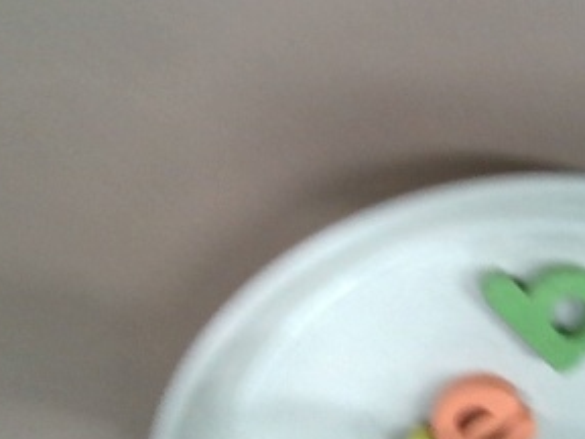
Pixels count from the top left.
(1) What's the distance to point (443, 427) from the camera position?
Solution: About 20.6 cm.
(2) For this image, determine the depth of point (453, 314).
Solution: Estimated at 20.0 cm.
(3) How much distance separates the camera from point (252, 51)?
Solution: 19.1 cm.
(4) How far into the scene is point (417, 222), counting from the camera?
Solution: It's about 18.1 cm away.
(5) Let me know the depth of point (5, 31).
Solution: I'd say 19.7 cm.
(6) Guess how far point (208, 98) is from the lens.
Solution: Roughly 19.6 cm.
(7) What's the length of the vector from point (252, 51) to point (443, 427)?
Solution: Best guess: 10.9 cm.
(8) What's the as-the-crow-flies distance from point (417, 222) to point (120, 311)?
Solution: roughly 8.8 cm
